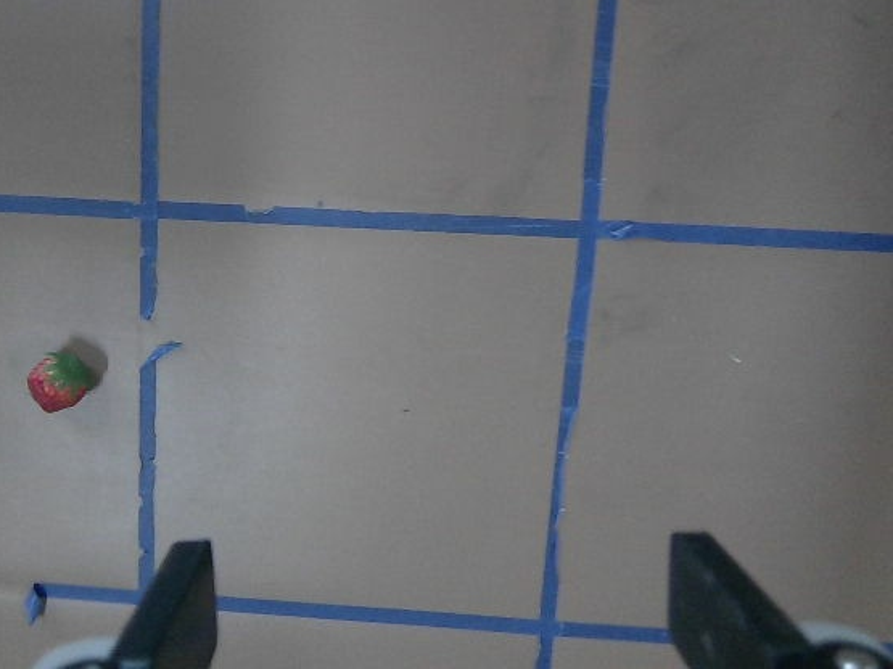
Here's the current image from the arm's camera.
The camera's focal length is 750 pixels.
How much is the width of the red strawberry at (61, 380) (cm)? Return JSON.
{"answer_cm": 3.1}
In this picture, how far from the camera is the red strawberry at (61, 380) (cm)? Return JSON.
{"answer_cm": 41.2}
